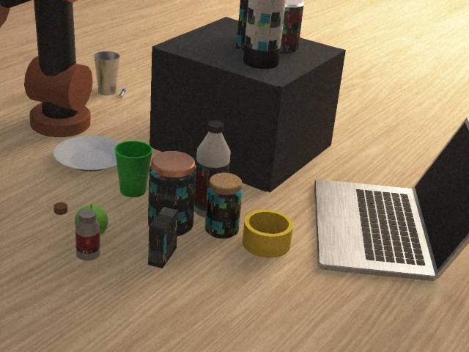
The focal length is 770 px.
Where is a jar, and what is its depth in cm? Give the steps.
Position in the image: (173, 187)
Edges: (149, 192), (194, 194)
Span in pixels = √((194 - 149)² + (194 - 192)²) = 45 px
Actual span ≈ 8.5 cm
Distance from the camera = focal length · actual span / span in pixels = 770 · 8.5 / 45 = 145.4 cm
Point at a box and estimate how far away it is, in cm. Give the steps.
Position in the image: (163, 237)
Edges: (161, 268), (164, 207)
Span in pixels = √((164 - 161)² + (268 - 207)²) = 61 px
Actual span ≈ 10.9 cm
Distance from the camera = focal length · actual span / span in pixels = 770 · 10.9 / 61 = 137.6 cm
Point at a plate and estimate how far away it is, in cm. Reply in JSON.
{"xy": [87, 152], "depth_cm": 172.7}
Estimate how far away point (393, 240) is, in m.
1.491
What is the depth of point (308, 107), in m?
1.667
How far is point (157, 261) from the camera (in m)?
1.373
